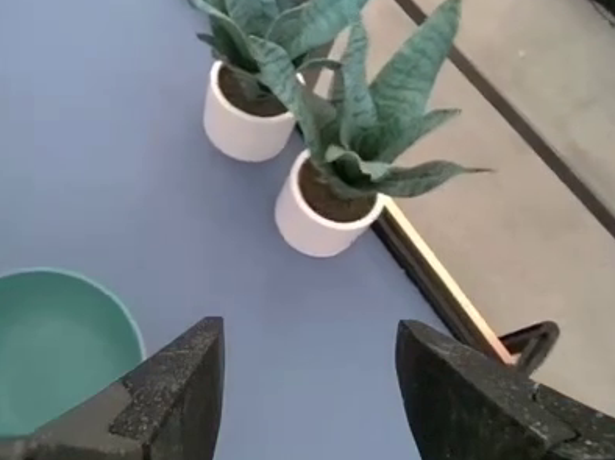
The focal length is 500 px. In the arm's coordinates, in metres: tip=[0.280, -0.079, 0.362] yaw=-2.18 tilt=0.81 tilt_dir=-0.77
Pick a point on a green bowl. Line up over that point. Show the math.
Green bowl: at (31, 343)
Spot straight below the gripper: (205, 450)
Error right in the picture ~ -0.141 m
Error up in the picture ~ 0.070 m
Picture right, in the arm's axes = (cos(yaw), sin(yaw)) = (cos(-2.18), sin(-2.18)) = (-0.572, -0.820)
Picture up, in the arm's axes = (-sin(yaw), cos(yaw)) = (0.820, -0.572)
Move = error right * picture right + error up * picture up = -0.141 * (-0.572, -0.820) + 0.070 * (0.820, -0.572) = (0.138, 0.076) m
Target = tip + move = (0.280, -0.079) + (0.138, 0.076) = (0.418, -0.003) m
Distance to move = sqrt(0.138**2 + 0.076**2) = 0.158 m
Lined up before the move (within 0.02 m)? 0.158 >= 0.02, so no
